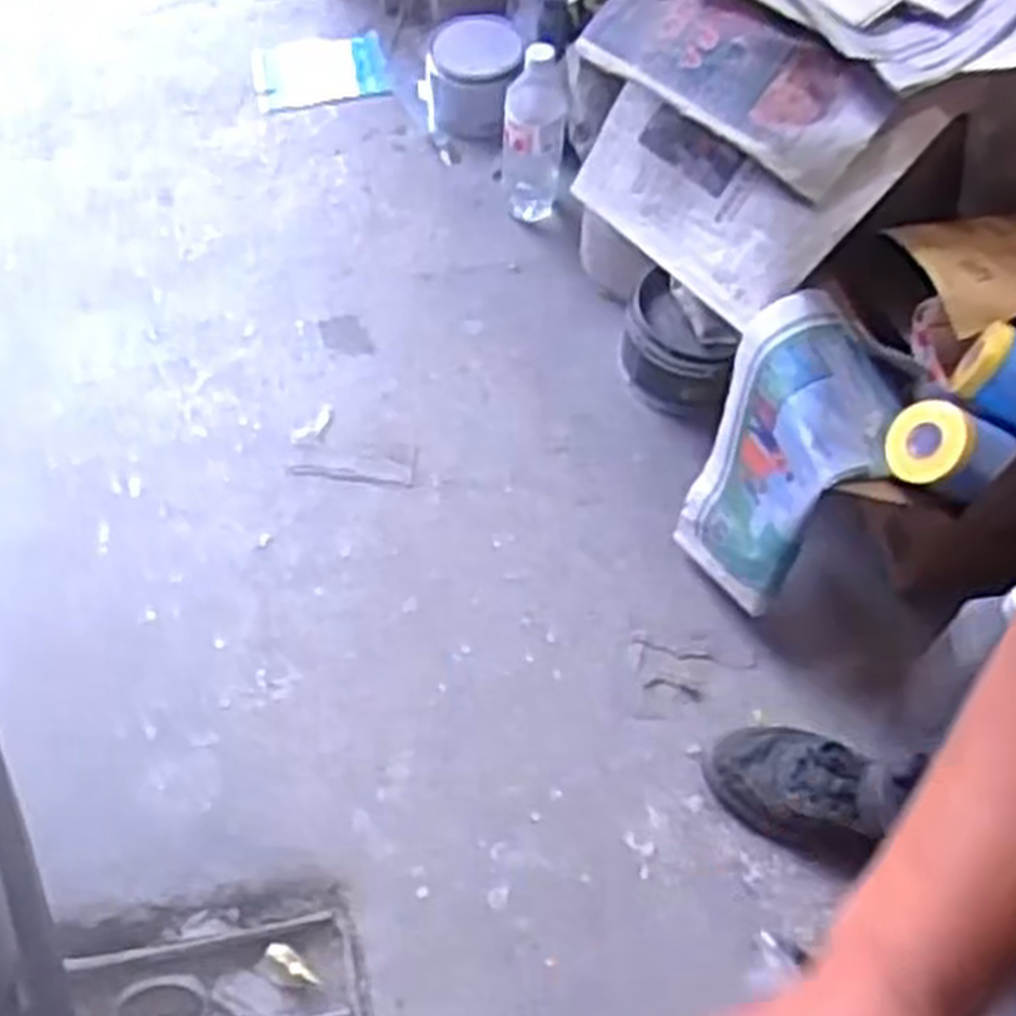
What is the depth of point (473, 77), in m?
1.390
